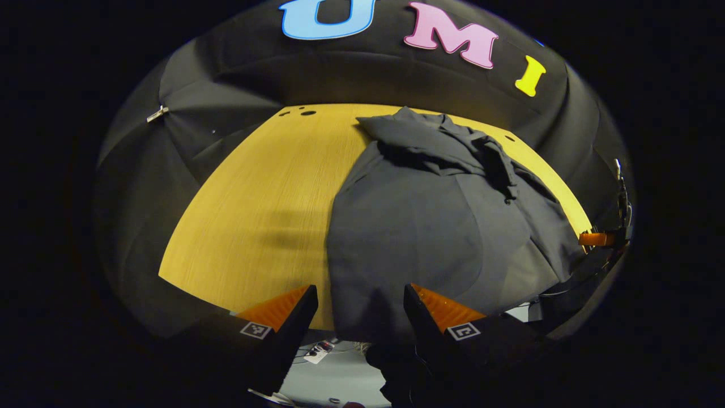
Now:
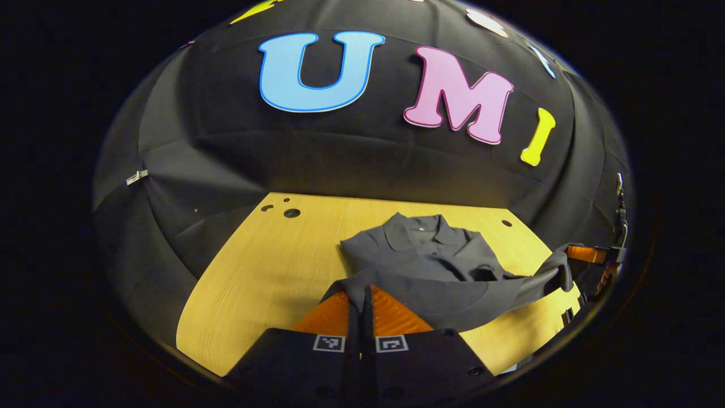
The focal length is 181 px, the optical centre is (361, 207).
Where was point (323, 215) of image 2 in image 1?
[336, 114]
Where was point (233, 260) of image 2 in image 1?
[257, 145]
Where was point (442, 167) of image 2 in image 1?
[441, 80]
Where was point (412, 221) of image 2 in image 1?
[419, 115]
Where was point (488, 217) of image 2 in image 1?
[491, 130]
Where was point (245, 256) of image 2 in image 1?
[269, 141]
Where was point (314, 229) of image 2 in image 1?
[328, 122]
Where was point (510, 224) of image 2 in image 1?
[512, 140]
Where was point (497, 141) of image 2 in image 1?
[490, 67]
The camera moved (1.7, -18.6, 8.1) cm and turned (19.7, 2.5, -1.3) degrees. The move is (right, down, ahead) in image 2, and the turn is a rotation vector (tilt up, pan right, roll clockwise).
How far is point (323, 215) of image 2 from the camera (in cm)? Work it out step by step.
Same point in image 1: (336, 114)
Lens distortion: too large to triangulate
Estimated depth ≈ 55.2 cm
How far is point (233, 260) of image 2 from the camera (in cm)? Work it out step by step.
Same point in image 1: (257, 145)
Lens distortion: too large to triangulate
Estimated depth ≈ 32.4 cm
